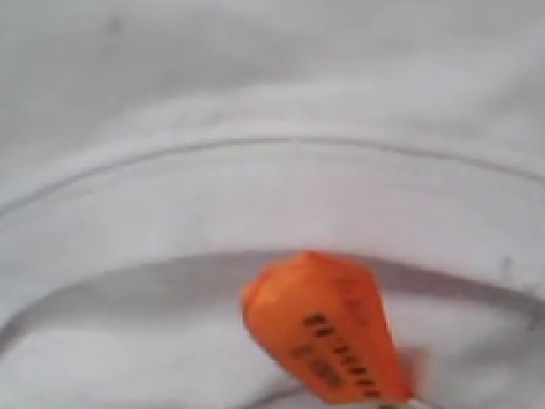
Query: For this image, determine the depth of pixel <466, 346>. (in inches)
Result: 6.2in
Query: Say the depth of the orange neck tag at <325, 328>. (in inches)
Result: 5.1in
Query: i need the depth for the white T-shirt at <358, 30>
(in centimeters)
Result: 14.1cm
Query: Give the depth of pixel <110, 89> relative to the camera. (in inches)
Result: 6.0in
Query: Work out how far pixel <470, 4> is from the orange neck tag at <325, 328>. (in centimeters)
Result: 5.5cm
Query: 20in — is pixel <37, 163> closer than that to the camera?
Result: yep
